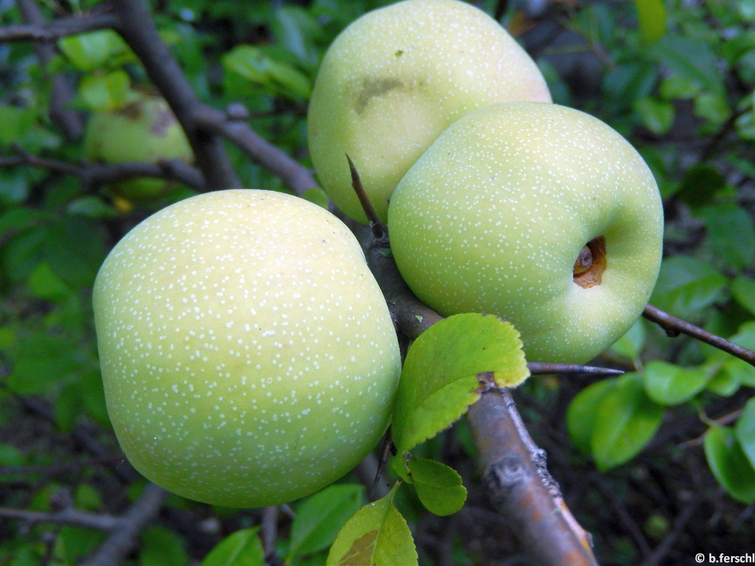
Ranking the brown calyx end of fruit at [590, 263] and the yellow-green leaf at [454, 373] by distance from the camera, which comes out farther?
the brown calyx end of fruit
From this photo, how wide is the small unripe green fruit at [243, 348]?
5.5 cm
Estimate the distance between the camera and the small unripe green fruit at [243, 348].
15.7 cm
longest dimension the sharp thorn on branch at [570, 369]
1.7 cm
